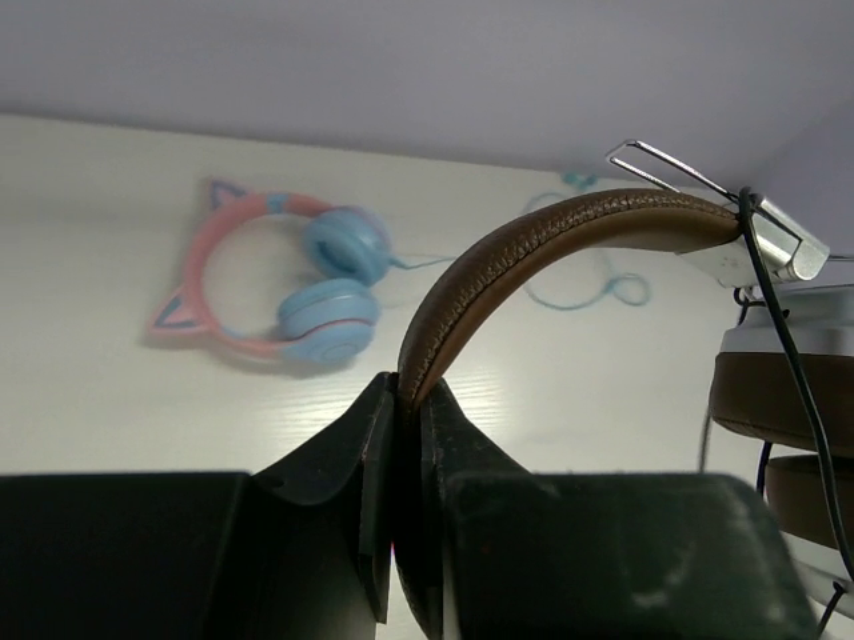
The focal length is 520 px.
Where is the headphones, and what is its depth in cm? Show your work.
Pixel: (327, 320)
Opposite edges: (187, 256), (374, 297)
Size in the image = √((374 − 187)² + (297 − 256)²) = 191 px
Physical size ≈ 17.5 cm
Depth = focal length × physical size / size in the image = 520 × 17.5 / 191 = 47.6 cm
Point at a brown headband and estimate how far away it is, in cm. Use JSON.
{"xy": [621, 219], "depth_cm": 12.5}
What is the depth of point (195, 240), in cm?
47.7
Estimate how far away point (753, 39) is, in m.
0.556
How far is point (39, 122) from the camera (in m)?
0.493
